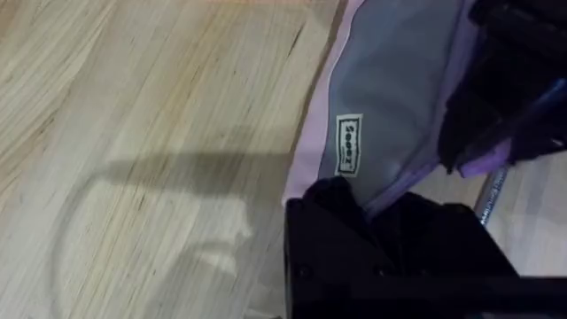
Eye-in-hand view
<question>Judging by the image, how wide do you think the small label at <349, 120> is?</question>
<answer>14 millimeters</answer>
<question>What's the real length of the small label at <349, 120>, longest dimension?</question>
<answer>36 millimeters</answer>
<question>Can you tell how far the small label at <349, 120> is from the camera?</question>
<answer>187 millimeters</answer>
